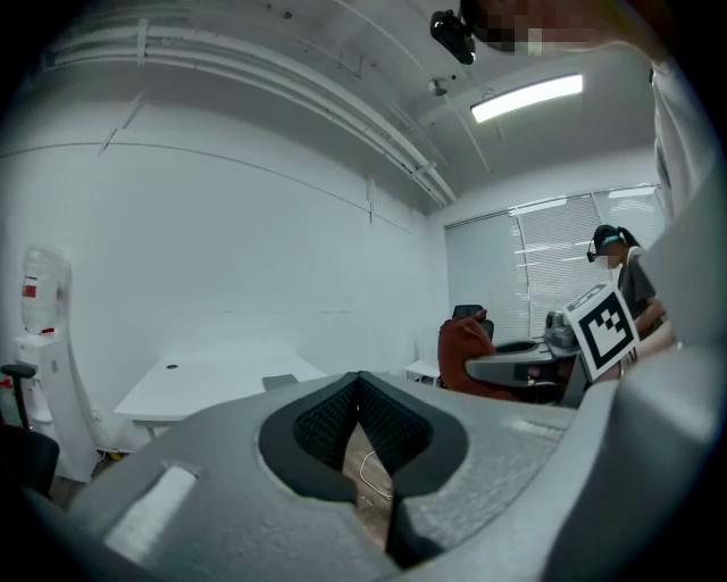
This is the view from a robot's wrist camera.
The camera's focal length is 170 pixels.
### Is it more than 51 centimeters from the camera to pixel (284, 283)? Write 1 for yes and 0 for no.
1

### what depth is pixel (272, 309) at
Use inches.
44 inches.

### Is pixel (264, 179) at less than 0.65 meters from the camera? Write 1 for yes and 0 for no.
0

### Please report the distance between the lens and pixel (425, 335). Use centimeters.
228 centimeters.

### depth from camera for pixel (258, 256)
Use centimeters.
109 centimeters.

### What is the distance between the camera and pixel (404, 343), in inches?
81 inches.

